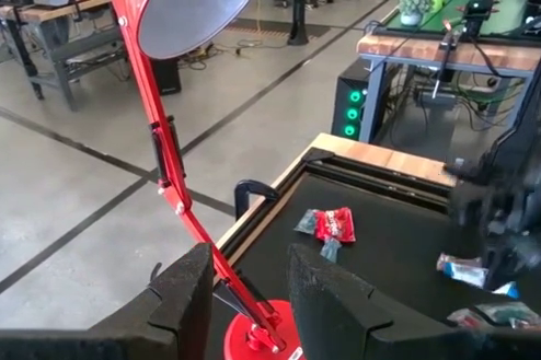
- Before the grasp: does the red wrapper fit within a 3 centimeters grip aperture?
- No
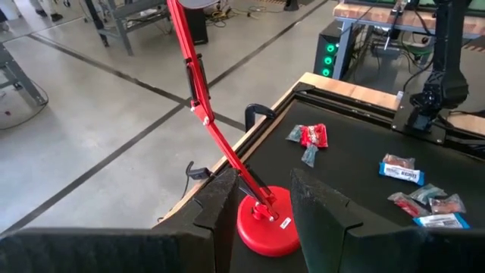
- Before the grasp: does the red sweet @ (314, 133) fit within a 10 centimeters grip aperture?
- Yes
